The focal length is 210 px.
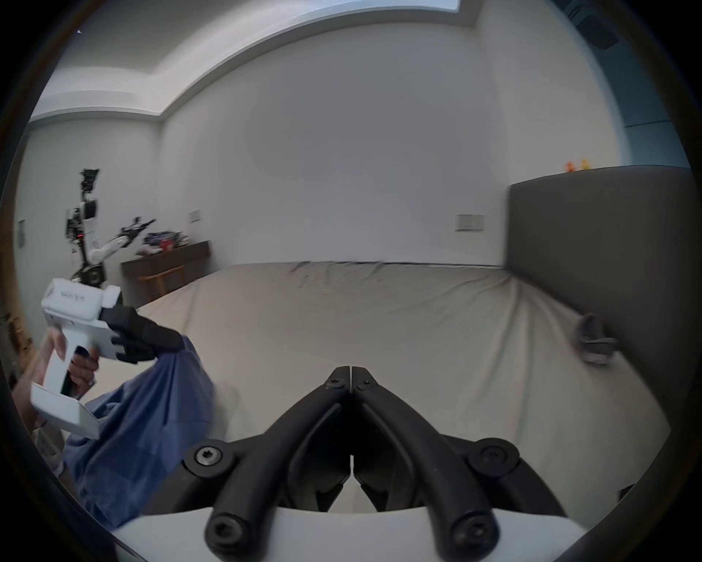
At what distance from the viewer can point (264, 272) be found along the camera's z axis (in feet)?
3.994

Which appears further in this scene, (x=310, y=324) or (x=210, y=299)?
(x=210, y=299)

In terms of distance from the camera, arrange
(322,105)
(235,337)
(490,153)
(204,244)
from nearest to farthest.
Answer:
(235,337) → (490,153) → (322,105) → (204,244)

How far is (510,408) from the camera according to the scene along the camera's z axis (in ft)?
0.791

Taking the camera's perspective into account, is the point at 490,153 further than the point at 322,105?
No

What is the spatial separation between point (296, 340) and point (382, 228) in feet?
2.989

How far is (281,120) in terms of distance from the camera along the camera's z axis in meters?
1.115

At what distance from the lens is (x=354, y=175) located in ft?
3.795

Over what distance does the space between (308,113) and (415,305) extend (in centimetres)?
135.8

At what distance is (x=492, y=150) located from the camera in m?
0.895

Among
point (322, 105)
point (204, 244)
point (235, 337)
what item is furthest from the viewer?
point (204, 244)

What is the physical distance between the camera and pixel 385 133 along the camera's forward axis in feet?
3.381

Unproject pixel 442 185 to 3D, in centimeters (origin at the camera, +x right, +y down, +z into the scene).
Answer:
(53.6, -56.1, 105.8)

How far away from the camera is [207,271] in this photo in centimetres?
165.9

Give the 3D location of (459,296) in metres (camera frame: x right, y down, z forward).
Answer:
(0.411, 0.057, 0.716)

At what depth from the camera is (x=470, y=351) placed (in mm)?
414

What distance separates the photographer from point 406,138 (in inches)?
39.95

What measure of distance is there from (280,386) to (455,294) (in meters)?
0.673

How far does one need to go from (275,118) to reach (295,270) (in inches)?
43.94

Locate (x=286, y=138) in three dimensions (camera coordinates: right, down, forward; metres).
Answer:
(-0.443, -0.971, 1.158)

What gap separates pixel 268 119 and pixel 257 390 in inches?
64.69

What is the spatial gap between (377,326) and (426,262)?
0.798 metres

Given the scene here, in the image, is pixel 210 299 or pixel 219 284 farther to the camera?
pixel 219 284
